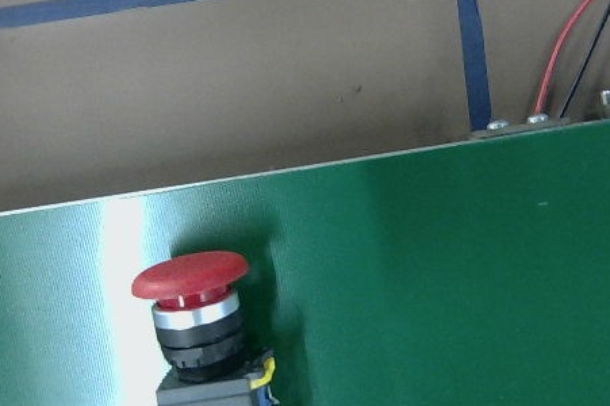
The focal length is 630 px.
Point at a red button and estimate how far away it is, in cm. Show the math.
Position in the image: (188, 282)
Edges: (134, 295), (248, 266)
Size in the image = √((248 − 134)² + (295 − 266)²) = 118 px
True size ≈ 3.9 cm
Distance = focal length × true size / size in the image = 630 × 3.9 / 118 = 20.8 cm
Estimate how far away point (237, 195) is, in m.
0.23
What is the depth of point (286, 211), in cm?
23.0
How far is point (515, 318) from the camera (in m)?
0.23
